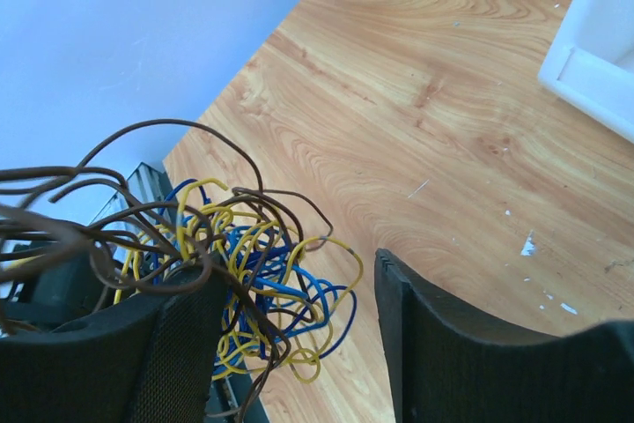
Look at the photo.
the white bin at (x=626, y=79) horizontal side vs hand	right
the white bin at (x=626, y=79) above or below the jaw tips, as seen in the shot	above
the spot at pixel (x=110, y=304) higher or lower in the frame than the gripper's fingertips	lower
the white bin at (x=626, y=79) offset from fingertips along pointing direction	107 millimeters
